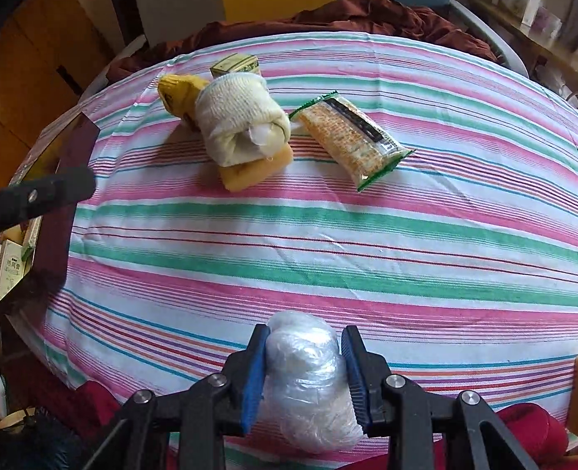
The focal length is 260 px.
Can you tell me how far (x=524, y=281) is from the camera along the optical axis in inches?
5.42

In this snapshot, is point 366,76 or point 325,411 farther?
point 366,76

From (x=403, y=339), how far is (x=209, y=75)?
39.7cm

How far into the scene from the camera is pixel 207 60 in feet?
1.103

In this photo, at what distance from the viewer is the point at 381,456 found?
10.9 cm

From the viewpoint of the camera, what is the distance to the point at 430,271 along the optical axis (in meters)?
0.158

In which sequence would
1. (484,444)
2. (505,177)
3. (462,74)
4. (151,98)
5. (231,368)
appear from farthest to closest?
(151,98) > (462,74) > (505,177) > (231,368) > (484,444)

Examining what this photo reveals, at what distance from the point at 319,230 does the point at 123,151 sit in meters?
0.286

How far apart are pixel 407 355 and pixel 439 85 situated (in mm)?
304

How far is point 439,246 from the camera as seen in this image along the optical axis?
0.164 meters

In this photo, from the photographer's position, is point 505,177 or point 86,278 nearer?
point 505,177

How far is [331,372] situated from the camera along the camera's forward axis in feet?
0.332

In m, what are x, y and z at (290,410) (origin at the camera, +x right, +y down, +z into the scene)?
(0.000, 0.081, 0.099)

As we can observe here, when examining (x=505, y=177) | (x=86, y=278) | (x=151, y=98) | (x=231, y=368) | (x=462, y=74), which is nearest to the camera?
(x=231, y=368)

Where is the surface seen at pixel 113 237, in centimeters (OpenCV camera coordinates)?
(-18.3, -0.3, 22.0)

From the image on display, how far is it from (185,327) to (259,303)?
0.061 metres

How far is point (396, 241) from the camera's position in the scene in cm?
17.2

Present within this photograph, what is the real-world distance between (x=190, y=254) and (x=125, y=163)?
181 mm

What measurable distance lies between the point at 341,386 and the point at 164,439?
0.080 metres

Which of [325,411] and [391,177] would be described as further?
[391,177]

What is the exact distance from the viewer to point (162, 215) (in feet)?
0.712

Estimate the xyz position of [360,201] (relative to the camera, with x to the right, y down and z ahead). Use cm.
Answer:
(5.4, -2.6, 18.9)

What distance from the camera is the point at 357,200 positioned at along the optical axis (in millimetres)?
190
